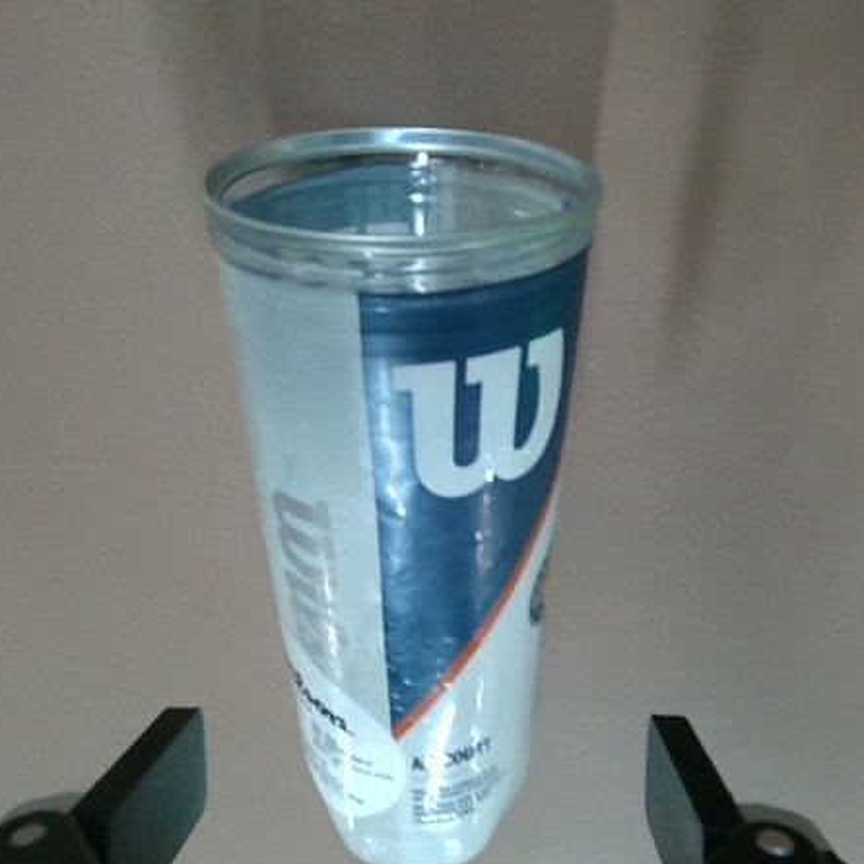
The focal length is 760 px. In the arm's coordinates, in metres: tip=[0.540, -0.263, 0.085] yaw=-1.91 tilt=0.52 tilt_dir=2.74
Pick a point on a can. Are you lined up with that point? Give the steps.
Can: pixel (400, 266)
Where the gripper would land: (433, 687)
Gap right in the image ≈ -0.001 m
Gap up in the image ≈ 0.104 m
Image right, in the arm's axes = (cos(yaw), sin(yaw)) = (cos(-1.91), sin(-1.91)) = (-0.333, -0.943)
Image up, in the arm's axes = (-sin(yaw), cos(yaw)) = (0.943, -0.333)
Move = gap right × image right + gap up × image up = -0.001 × (-0.333, -0.943) + 0.104 × (0.943, -0.333) = (0.098, -0.034) m
Target = tip + move = (0.540, -0.263) + (0.098, -0.034) = (0.638, -0.297) m
Length of the move = √(0.098² + (-0.034)²) = 0.104 m
Lined up (within 0.02 m)? 0.104 ≥ 0.02, so no
